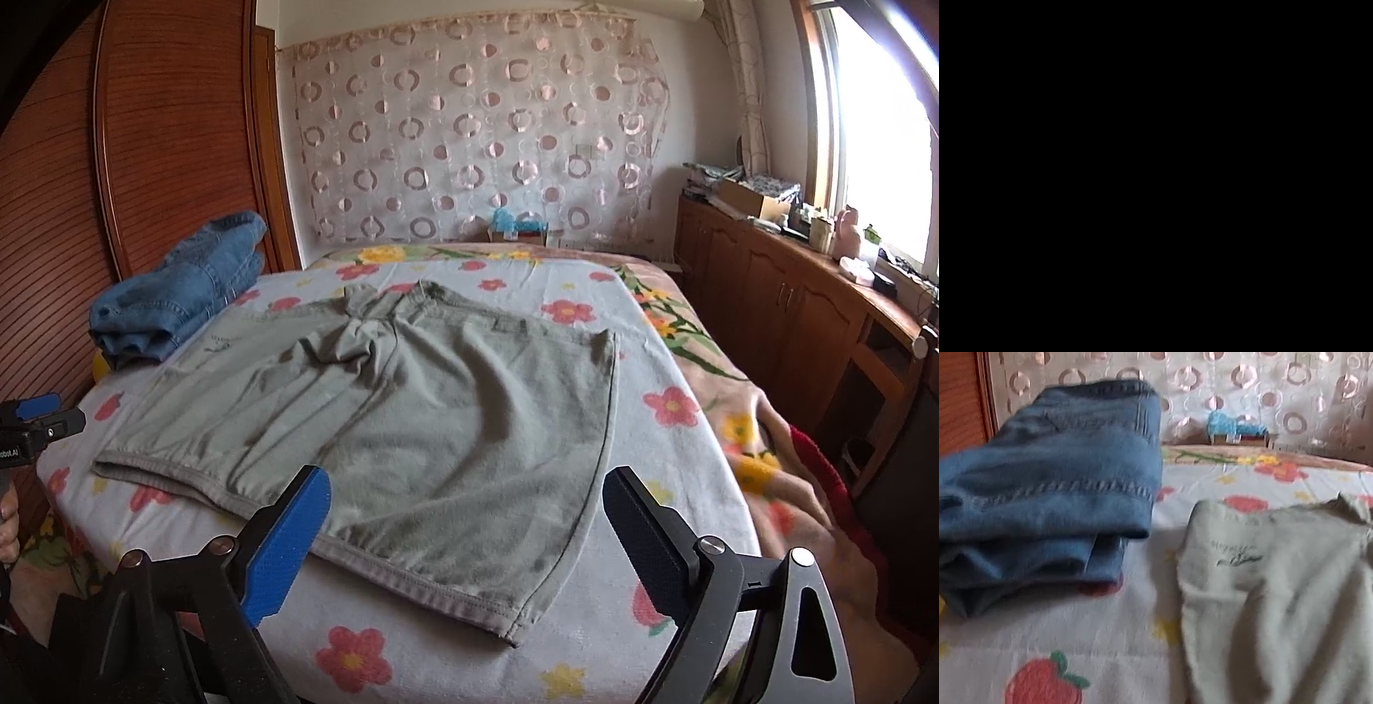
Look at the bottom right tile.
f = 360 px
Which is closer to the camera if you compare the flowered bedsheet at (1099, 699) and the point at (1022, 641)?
The flowered bedsheet at (1099, 699) is nearer the lens.

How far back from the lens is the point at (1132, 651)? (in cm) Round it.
That's 19 centimetres.

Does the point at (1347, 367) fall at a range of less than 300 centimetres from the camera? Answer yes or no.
yes

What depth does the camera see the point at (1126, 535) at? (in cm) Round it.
The depth is 24 centimetres.

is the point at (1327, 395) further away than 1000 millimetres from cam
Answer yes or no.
yes

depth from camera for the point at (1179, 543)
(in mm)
It's about 289 millimetres away.

